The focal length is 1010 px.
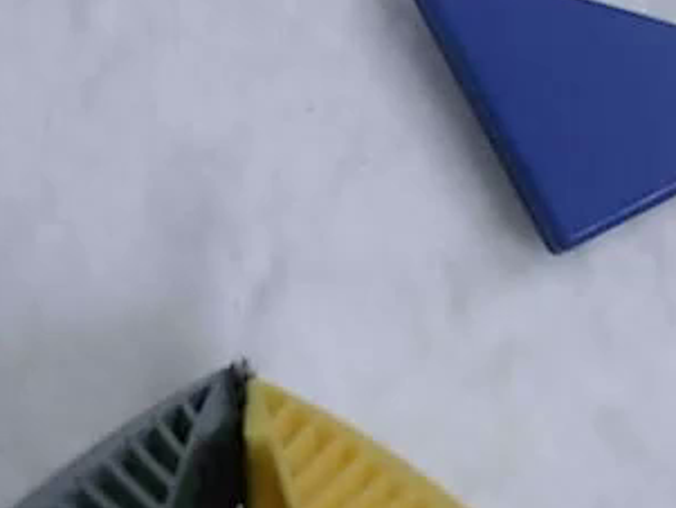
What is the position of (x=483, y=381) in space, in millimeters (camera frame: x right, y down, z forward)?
(19, 17, 136)

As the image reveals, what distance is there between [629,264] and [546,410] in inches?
0.89

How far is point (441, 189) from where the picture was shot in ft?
0.46

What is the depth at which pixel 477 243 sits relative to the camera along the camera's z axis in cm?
13.8

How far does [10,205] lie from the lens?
14.2 cm

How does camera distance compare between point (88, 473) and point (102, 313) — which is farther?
point (102, 313)

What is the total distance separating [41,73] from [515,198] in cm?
6.9

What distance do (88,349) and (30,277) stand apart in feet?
0.04

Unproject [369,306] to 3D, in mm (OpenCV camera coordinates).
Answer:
(4, 7, 138)

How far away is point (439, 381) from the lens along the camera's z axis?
5.38 inches

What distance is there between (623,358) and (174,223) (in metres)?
0.06

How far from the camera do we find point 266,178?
0.461ft

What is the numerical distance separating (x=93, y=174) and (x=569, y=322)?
0.225 feet

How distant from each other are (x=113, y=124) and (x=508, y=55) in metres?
0.06

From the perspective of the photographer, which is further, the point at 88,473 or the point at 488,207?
the point at 488,207

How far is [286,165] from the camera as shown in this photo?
0.14 m

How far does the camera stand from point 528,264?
0.452 ft

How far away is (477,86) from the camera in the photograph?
13.3 centimetres

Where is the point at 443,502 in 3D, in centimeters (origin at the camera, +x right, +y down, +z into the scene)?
(1.1, 2.5, 10.5)

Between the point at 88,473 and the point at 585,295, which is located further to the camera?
the point at 585,295

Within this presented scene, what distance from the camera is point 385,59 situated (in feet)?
0.47
